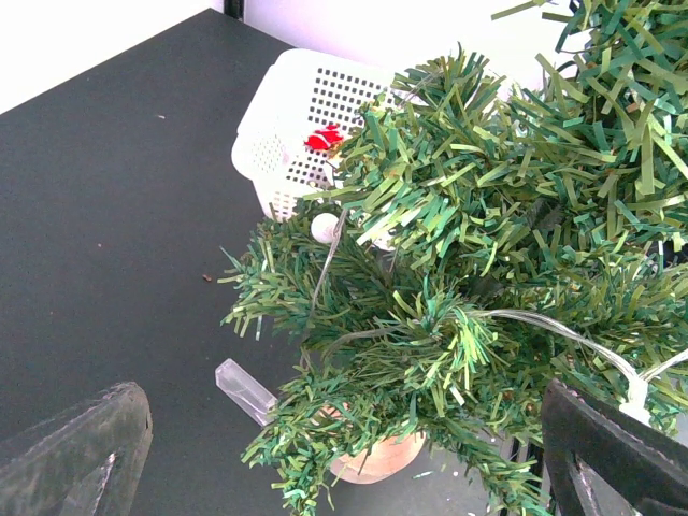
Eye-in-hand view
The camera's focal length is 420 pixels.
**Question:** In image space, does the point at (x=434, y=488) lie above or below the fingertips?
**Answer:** Below

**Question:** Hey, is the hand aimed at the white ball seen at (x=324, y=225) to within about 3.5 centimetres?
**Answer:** Yes

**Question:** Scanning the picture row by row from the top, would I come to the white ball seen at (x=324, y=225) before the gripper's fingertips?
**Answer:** Yes

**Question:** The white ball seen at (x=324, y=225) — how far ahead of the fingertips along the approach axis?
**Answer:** Roughly 13.2 centimetres

